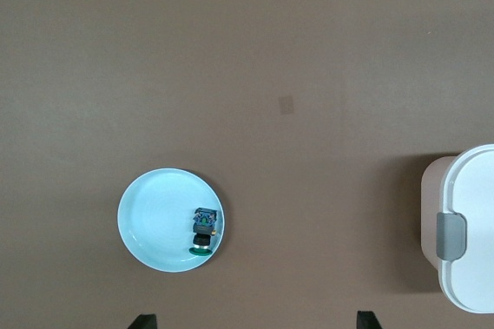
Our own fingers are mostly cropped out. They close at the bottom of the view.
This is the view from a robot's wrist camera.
For the next grasp on the blue-green switch at (204, 231), shift left or shift right? Answer: That's left.
Would moving the gripper 7 inches in its pointing direction leave it still before the blue-green switch at (204, 231)? (yes/no) Answer: Yes
